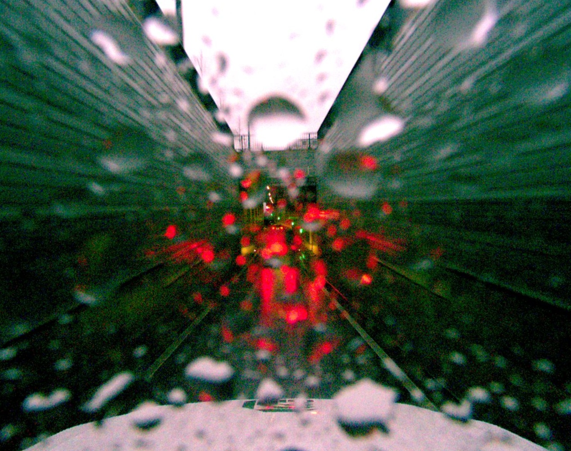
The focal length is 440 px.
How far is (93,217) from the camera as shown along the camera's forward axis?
536 cm

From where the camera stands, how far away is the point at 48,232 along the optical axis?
427cm

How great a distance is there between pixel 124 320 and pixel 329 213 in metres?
15.8

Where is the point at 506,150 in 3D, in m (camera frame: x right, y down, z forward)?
(2.46, -0.83, 4.98)

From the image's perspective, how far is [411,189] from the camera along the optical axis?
331 inches

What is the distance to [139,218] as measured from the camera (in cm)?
716

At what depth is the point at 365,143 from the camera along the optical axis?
40.9 feet

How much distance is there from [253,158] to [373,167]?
1683 cm

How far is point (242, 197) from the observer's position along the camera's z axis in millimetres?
29866

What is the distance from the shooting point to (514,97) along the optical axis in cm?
475

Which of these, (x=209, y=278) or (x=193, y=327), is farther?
(x=209, y=278)

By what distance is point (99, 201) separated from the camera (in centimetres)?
550

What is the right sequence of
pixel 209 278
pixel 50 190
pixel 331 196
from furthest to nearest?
1. pixel 331 196
2. pixel 209 278
3. pixel 50 190

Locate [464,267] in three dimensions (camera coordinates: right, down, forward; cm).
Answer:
(245, 57, 609)

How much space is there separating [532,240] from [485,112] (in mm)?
1696

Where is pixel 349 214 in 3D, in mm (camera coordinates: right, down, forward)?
(2186, -349, 15340)

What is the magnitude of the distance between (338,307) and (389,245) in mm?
1900

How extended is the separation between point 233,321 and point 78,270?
141 inches

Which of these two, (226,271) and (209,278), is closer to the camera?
(209,278)

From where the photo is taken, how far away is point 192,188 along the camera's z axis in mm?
11881

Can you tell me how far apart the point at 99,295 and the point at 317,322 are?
3.85 metres

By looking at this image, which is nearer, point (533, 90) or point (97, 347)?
point (533, 90)

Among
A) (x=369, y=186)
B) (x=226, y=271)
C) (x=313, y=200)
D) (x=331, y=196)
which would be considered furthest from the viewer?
(x=313, y=200)
